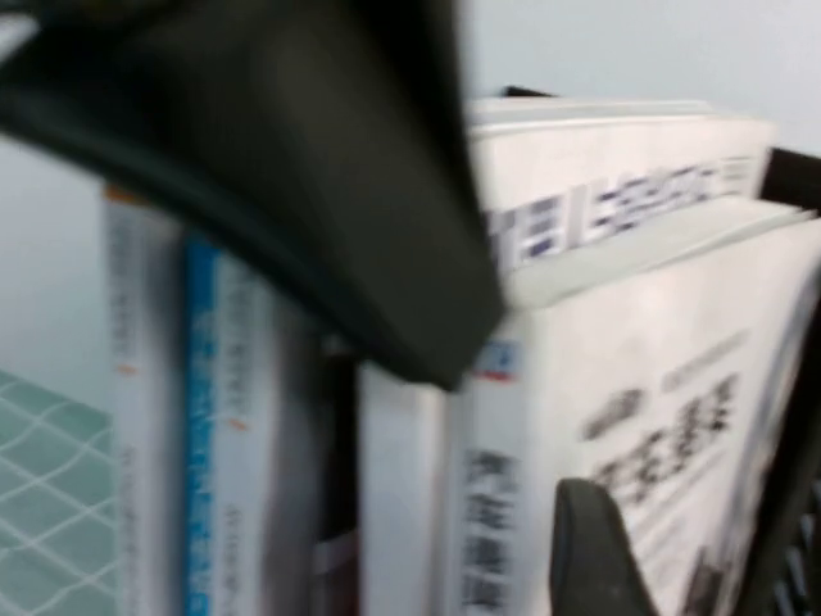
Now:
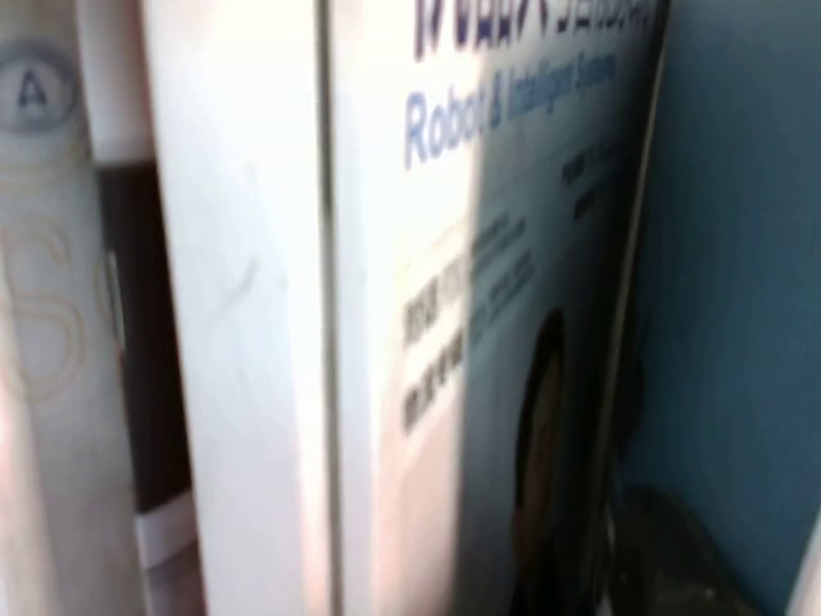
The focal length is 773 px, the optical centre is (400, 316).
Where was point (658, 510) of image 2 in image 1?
on the gripper
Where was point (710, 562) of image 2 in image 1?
on the gripper
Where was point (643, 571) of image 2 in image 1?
on the gripper
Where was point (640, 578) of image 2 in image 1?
on the gripper
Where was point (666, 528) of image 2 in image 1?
on the gripper
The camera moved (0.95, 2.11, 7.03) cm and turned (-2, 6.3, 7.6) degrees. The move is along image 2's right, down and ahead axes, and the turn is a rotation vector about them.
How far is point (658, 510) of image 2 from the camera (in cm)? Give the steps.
Same point in image 1: it moves with the camera, so can't triangulate
Depth by eye ≈ 10.0 cm
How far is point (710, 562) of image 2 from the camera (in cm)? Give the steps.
Same point in image 1: it moves with the camera, so can't triangulate
Depth by eye ≈ 8.7 cm
